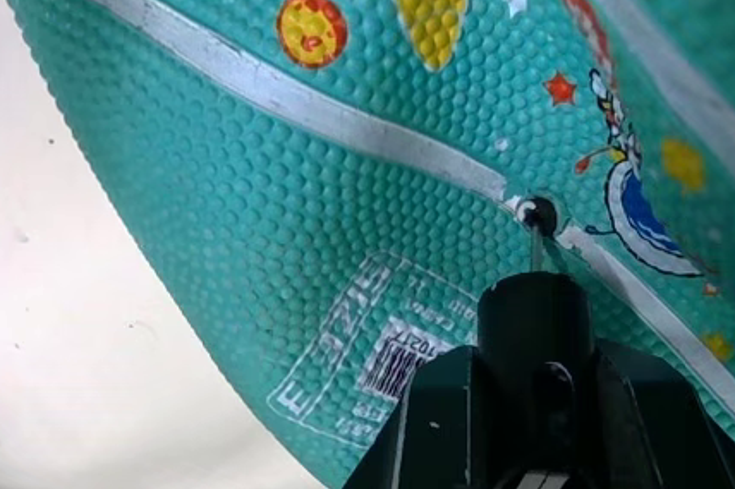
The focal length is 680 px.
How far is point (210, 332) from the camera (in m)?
0.11
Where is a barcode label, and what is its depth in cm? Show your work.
Position in the image: (402, 349)
Opposite edges: (387, 397), (420, 330)
Size in the image = √((420 - 387)² + (397 - 330)²) = 75 px
Real size ≈ 1.2 cm
Distance = focal length × real size / size in the image = 680 × 1.2 / 75 = 10.9 cm
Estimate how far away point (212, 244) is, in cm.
10.1
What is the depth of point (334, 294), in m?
0.11
